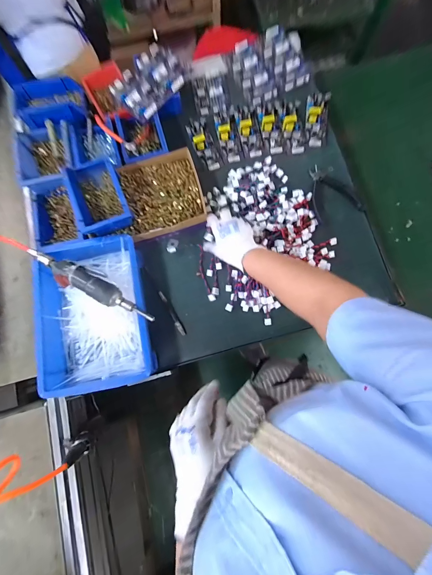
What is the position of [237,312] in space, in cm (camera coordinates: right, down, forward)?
(4.8, 5.4, 58.3)

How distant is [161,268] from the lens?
61.3 cm

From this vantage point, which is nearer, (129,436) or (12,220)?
(12,220)

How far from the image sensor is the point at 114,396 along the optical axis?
1.17 metres

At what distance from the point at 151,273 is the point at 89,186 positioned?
0.23 metres

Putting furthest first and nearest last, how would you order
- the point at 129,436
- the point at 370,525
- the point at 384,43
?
the point at 384,43
the point at 129,436
the point at 370,525

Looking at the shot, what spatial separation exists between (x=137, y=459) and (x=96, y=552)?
0.66 meters

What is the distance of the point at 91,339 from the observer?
1.820 ft

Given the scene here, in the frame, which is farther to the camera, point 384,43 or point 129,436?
point 384,43

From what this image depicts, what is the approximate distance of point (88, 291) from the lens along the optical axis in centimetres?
50.5

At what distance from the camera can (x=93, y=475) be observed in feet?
1.99

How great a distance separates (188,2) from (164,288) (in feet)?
5.55

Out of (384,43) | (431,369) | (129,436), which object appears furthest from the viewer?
(384,43)

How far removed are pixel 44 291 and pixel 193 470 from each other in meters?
0.44

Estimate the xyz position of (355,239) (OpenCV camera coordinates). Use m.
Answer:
(0.320, -0.110, 0.604)

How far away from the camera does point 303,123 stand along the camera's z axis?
2.223ft

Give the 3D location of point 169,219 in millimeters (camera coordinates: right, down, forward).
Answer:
(-105, -153, 595)

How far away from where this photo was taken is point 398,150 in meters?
0.87

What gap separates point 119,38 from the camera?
140.7 centimetres

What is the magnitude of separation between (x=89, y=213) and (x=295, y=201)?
0.47m

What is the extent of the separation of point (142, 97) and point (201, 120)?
0.15 m

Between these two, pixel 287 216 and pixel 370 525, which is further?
pixel 287 216

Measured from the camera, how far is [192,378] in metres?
1.48
